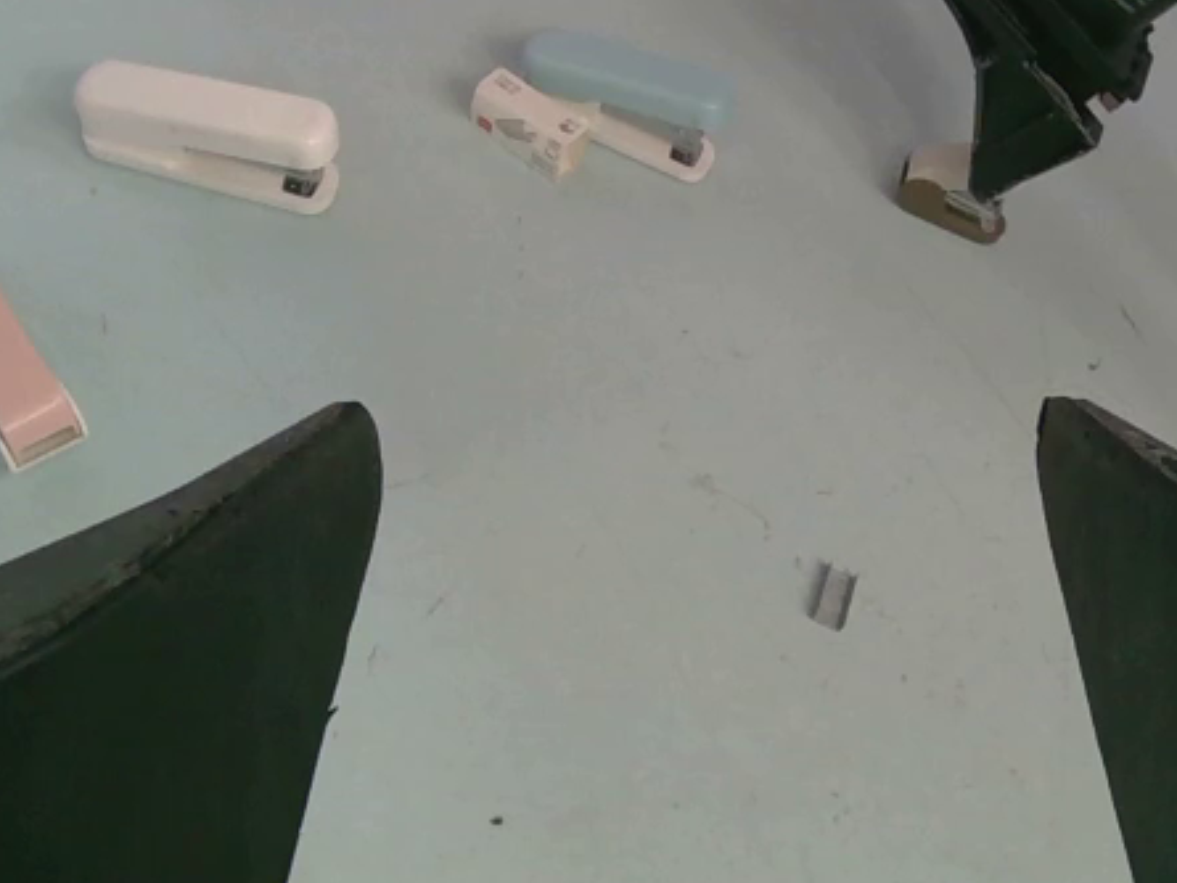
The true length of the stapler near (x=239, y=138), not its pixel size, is 10 cm.
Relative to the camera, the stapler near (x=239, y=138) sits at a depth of 46 cm.
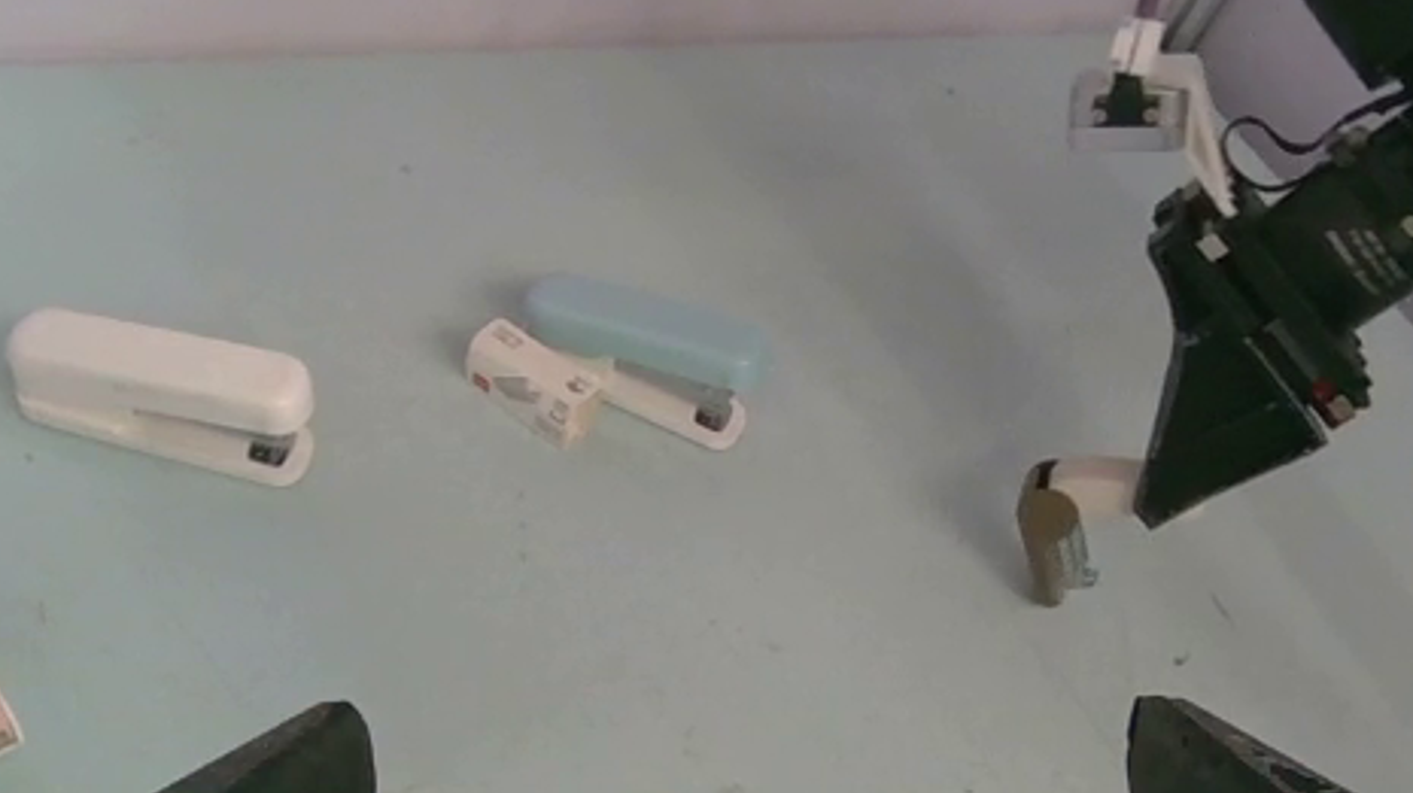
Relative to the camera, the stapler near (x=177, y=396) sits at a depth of 46 cm.
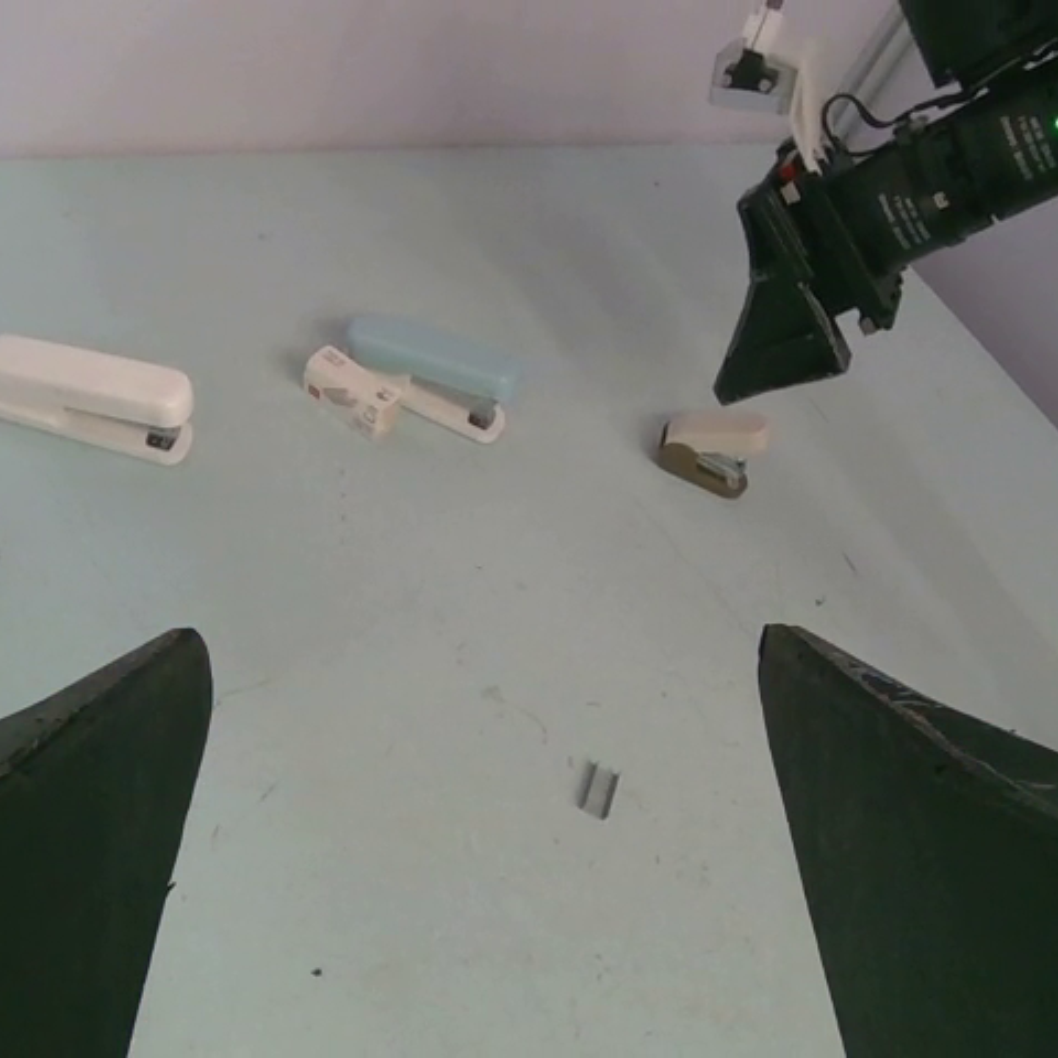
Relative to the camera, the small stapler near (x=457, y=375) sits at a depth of 55 cm.
